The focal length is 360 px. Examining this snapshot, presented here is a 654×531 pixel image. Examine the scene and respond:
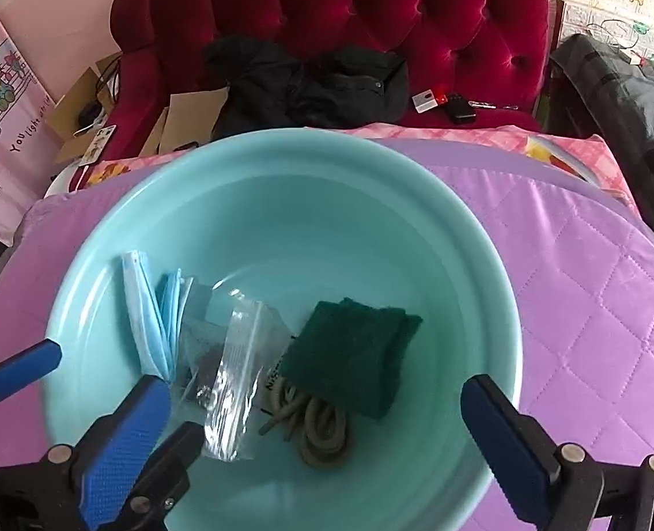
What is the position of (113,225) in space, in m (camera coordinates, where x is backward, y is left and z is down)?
(-0.213, 0.148, -0.029)

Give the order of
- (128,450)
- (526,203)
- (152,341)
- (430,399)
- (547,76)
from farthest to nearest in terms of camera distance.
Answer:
(547,76) > (526,203) > (152,341) > (430,399) > (128,450)

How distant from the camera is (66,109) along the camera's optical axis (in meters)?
0.89

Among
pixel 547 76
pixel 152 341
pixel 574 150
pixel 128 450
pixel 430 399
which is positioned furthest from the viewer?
pixel 547 76

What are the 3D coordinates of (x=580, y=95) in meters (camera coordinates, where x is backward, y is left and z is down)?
(-0.790, -0.782, -0.529)

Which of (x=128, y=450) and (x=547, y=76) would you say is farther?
(x=547, y=76)

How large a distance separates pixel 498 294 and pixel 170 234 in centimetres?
21.6

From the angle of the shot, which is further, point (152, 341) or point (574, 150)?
point (574, 150)

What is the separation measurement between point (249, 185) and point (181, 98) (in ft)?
2.79

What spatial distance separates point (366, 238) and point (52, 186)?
1133 mm

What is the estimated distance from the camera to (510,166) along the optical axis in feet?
0.97

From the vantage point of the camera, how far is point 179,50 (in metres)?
0.82

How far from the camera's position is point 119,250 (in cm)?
22.0

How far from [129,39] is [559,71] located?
137.1 cm

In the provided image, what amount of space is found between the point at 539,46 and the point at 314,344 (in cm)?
102.5

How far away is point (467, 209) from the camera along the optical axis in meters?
0.17

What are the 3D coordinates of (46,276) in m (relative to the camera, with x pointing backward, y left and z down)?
(-0.316, 0.325, 0.010)

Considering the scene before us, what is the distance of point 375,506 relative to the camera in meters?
0.15

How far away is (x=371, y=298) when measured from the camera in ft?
0.80

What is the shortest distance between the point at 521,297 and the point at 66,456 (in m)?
0.27

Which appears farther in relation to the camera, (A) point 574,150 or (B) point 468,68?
(B) point 468,68

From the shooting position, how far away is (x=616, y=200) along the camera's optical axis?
0.832 ft

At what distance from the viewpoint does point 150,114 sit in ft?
2.78
